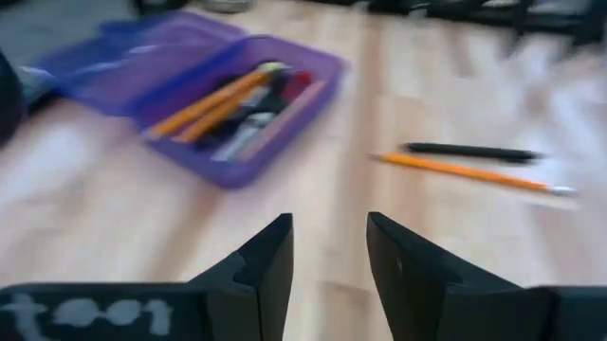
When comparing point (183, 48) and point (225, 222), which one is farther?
point (183, 48)

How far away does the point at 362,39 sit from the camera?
1.626ft

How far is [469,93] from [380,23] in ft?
0.761

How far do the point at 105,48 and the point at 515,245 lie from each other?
490 millimetres

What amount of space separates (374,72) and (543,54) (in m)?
0.313

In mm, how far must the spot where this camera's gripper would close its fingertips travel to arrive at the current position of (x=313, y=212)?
146

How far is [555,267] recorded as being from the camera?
0.234 metres

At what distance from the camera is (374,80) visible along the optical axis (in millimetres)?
409

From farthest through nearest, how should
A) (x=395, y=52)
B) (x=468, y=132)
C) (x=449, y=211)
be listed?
(x=395, y=52) > (x=468, y=132) > (x=449, y=211)

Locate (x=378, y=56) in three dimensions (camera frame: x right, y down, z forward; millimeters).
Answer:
(109, -175, 457)

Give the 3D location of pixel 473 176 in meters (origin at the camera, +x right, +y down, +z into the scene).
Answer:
(0.162, 0.003, 0.294)

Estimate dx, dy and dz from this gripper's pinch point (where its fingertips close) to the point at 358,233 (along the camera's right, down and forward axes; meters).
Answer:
(0.032, 0.029, 0.135)

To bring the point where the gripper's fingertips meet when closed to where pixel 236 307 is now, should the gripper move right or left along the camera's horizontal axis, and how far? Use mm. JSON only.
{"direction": "left", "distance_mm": 20}

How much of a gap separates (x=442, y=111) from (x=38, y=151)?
1.394 feet

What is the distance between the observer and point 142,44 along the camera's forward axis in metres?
0.395

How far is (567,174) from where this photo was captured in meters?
0.307

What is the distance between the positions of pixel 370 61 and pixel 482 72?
0.164m

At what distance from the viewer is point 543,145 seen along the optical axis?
33.7cm

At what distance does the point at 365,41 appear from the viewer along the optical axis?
490mm

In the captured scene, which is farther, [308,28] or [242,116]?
[308,28]

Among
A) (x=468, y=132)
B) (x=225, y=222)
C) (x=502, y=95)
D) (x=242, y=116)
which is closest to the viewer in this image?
(x=225, y=222)

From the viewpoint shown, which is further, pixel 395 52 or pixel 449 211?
pixel 395 52

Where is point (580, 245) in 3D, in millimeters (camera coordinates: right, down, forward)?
(226, 59, 250)

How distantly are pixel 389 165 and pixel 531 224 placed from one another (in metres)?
0.130

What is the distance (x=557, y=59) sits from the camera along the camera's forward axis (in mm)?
492

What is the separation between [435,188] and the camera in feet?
0.926

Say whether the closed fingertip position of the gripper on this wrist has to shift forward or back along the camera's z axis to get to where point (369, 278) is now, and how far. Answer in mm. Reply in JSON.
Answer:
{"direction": "forward", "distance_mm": 110}
